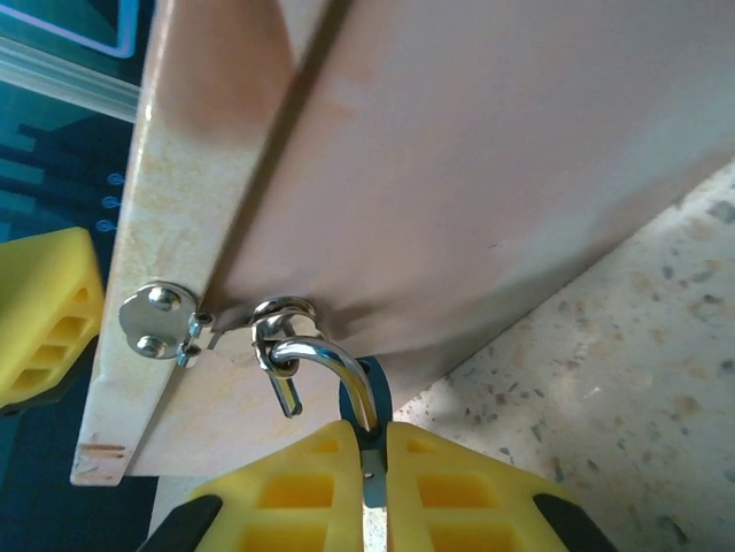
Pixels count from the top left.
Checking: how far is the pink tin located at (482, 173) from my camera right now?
Somewhere near 7.0 centimeters.

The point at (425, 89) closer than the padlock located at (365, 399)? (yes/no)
Yes

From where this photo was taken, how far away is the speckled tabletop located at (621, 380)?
That's 8.3 centimeters.

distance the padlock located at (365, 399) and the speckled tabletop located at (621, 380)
4.8 centimeters

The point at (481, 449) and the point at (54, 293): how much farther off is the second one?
Roughly 2.9 centimeters.

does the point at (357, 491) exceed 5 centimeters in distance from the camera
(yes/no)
Yes

